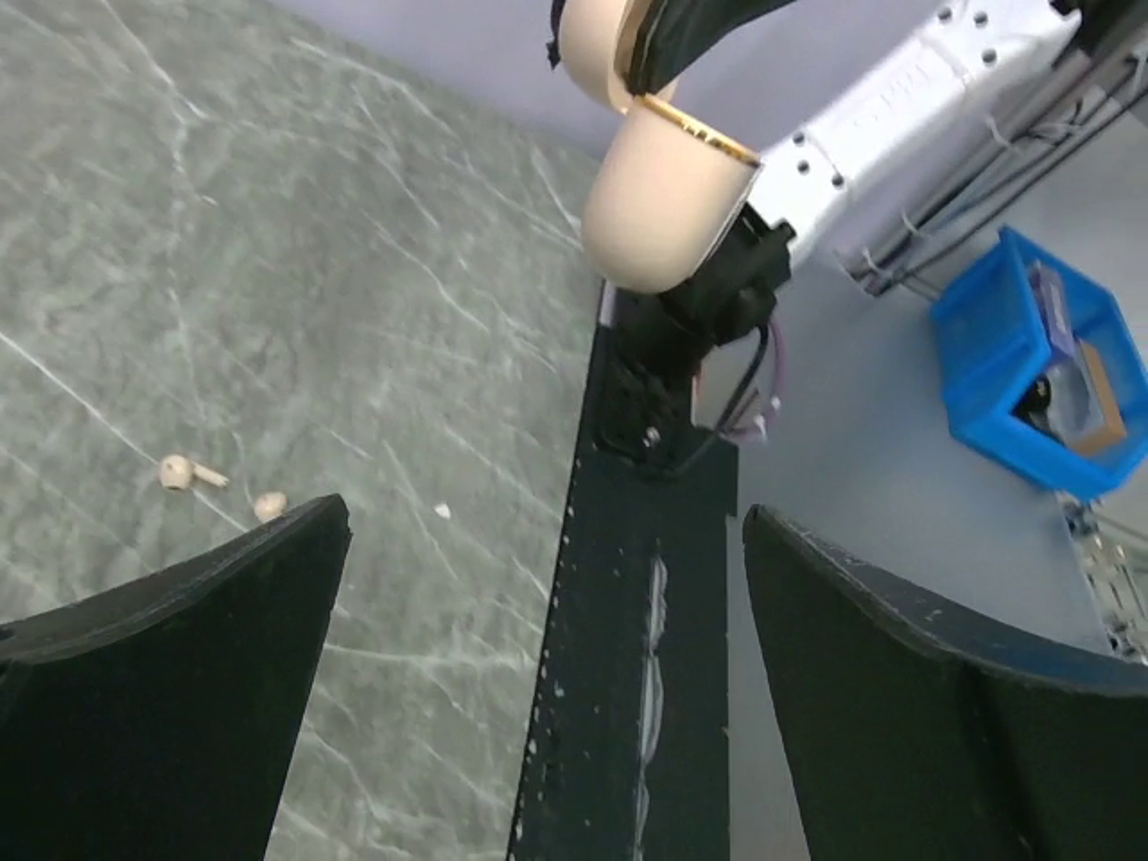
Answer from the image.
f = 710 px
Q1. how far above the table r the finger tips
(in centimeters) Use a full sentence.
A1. To bring its tips level with the table, the hand must descend 23.2 cm.

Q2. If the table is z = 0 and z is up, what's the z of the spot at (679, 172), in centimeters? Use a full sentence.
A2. Relative to the table, the height of the spot at (679, 172) is 30.3 cm.

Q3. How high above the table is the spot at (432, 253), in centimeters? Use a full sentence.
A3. Measured up from the table, the spot at (432, 253) is at 0.0 cm.

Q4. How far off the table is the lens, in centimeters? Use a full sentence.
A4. The lens's height over the table is 35.6 cm.

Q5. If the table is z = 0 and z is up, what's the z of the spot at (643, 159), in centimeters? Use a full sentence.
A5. Measured up from the table, the spot at (643, 159) is at 30.2 cm.

